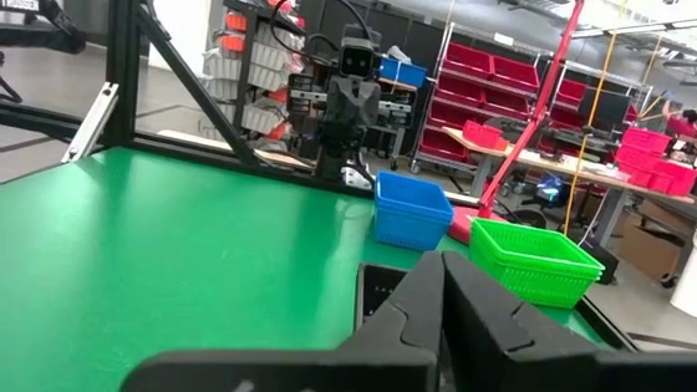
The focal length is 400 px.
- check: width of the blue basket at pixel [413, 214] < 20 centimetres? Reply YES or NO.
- YES.
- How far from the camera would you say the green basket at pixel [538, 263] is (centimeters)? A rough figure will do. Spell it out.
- Forty-nine centimetres.
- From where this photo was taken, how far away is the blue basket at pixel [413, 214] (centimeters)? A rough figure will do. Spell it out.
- Fifty-six centimetres.
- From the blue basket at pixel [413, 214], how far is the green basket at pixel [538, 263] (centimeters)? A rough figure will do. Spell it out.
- Eighteen centimetres.
